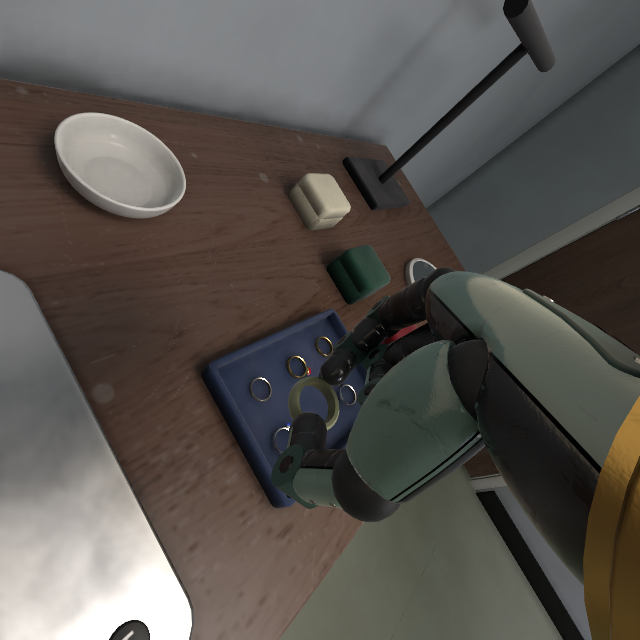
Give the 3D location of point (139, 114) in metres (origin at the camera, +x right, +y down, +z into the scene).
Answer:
(-0.163, -0.186, 0.326)

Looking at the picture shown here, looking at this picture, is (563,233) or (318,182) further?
(563,233)

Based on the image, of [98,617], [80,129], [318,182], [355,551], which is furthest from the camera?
[355,551]

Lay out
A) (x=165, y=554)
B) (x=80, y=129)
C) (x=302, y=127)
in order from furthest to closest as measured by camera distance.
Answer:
1. (x=302, y=127)
2. (x=80, y=129)
3. (x=165, y=554)

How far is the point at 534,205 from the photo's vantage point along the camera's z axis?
1283 mm

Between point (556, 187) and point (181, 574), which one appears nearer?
point (181, 574)

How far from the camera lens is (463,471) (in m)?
1.762

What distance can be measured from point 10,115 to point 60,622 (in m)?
0.304

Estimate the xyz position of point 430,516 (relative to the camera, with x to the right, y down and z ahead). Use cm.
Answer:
(45.4, 80.8, 148.4)

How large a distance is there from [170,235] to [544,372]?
290 millimetres

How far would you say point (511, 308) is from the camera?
0.078 metres

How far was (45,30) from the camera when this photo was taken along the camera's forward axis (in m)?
0.258

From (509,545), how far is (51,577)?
6.870ft

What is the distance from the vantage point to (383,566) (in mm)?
1236

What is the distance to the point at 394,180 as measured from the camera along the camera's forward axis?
61.2cm

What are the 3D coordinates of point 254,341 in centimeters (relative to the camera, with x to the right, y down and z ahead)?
(-5.4, 1.8, 29.8)

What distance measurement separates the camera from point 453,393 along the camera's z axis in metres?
0.073

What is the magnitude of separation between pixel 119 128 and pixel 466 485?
6.331ft

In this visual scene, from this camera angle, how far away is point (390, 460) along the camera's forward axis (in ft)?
0.259

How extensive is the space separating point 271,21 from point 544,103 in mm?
1058

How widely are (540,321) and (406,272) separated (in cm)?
45.5

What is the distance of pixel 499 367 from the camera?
0.067 metres

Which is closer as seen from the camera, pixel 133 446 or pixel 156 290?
pixel 133 446
